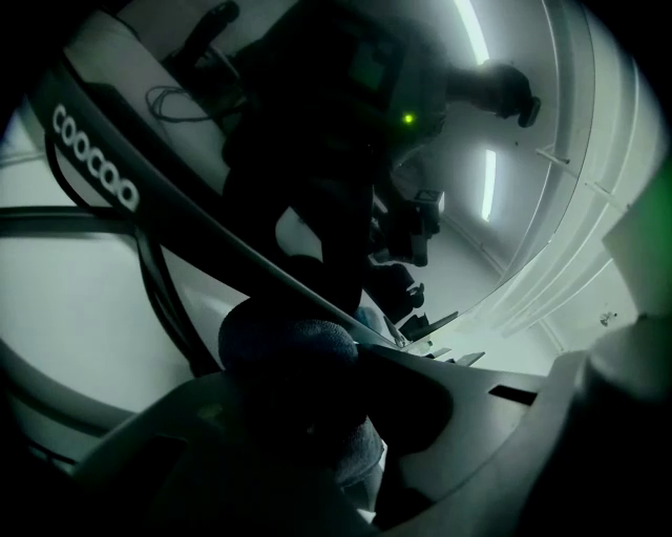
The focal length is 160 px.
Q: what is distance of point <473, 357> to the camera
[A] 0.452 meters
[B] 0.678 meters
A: B
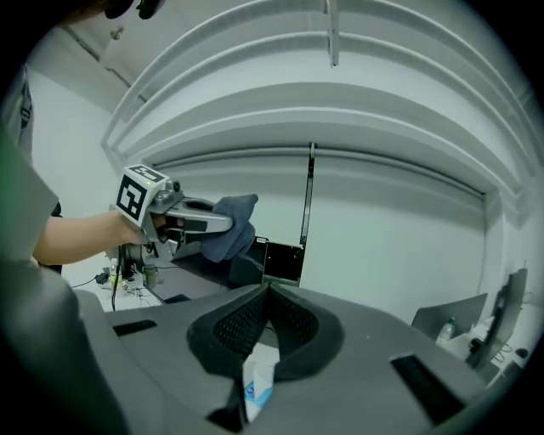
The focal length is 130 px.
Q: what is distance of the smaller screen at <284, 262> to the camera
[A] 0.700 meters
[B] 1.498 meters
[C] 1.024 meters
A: A
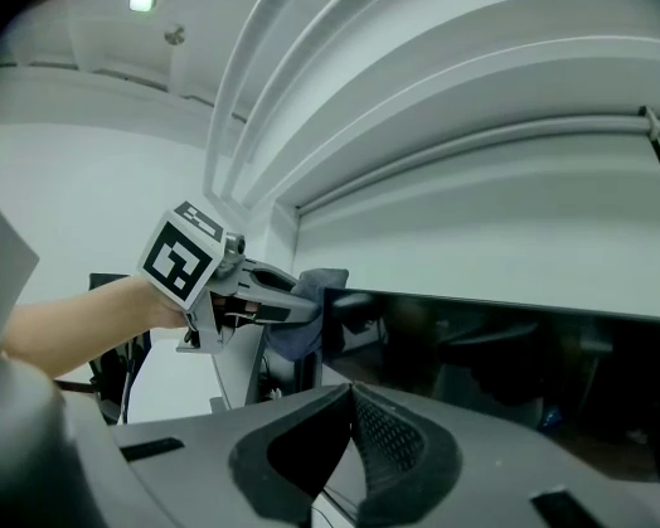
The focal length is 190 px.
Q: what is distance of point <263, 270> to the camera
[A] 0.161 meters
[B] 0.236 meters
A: B
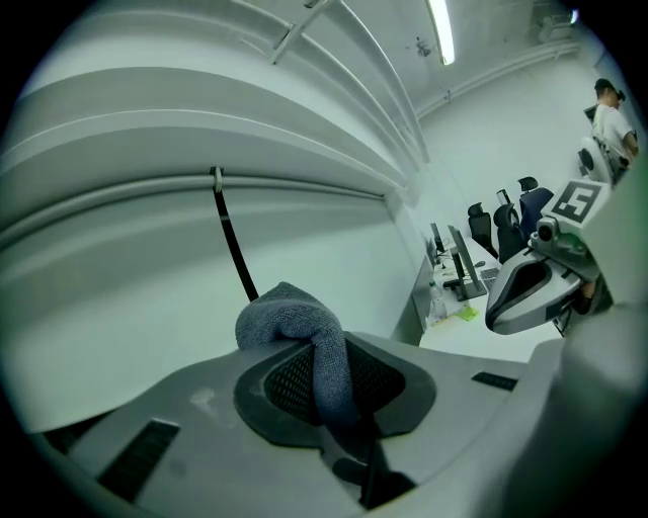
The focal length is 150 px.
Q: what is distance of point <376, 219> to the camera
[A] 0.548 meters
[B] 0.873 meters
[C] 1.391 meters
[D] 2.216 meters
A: C
